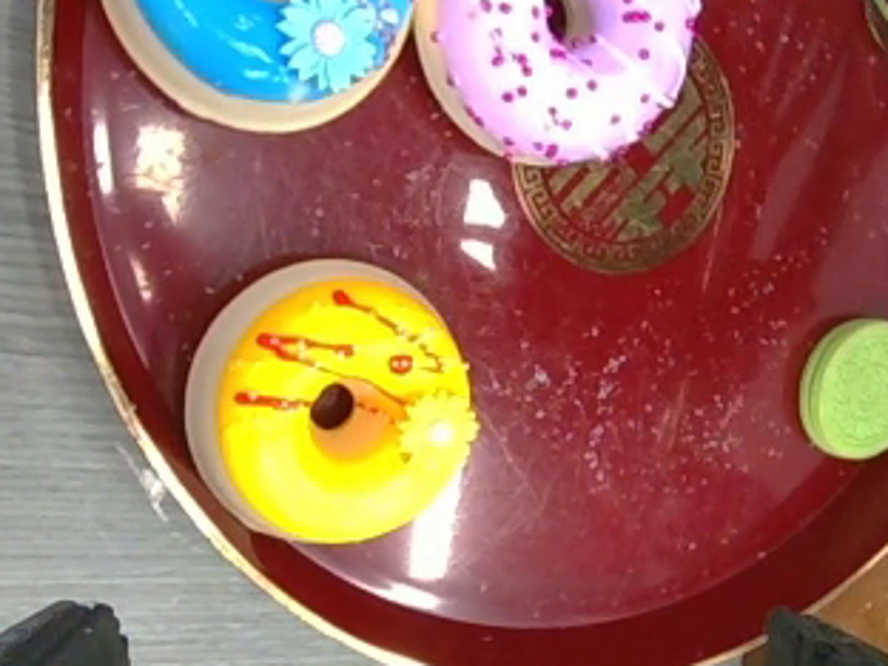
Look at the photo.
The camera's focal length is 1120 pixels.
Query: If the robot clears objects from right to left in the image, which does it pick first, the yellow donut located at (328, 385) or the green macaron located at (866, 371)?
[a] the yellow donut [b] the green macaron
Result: b
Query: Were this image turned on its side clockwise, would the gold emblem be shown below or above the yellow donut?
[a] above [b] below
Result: b
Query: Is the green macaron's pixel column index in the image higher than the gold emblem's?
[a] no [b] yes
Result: b
